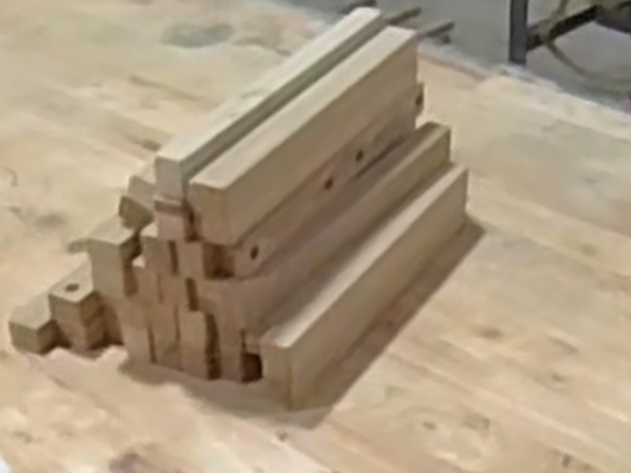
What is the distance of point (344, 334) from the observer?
0.987 meters

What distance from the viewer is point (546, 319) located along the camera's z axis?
101.3cm

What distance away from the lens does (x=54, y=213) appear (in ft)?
3.876

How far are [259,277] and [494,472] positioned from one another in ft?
0.730

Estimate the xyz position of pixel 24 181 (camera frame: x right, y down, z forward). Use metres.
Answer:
(-0.288, -0.054, 1.242)

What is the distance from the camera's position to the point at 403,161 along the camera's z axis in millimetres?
1070

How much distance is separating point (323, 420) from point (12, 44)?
80.6 centimetres

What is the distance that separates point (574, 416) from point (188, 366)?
29.7cm

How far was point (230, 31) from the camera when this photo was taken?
1582 mm

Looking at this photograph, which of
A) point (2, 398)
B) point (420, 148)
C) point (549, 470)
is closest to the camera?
point (549, 470)

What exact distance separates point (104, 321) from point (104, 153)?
323 millimetres

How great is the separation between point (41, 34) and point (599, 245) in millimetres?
782

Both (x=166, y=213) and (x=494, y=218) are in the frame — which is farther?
(x=494, y=218)

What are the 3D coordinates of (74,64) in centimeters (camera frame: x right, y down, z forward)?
(-28.3, -20.2, 147.9)

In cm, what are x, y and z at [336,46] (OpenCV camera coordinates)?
(1.8, -15.7, 102.6)

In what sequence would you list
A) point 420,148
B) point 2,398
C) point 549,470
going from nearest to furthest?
1. point 549,470
2. point 2,398
3. point 420,148

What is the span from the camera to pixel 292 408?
925 mm

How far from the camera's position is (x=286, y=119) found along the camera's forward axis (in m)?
0.935

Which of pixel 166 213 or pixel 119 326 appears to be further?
pixel 119 326

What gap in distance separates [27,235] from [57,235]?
2.7 centimetres

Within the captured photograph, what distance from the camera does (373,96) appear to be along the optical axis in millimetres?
1036

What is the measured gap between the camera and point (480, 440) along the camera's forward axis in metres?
0.886
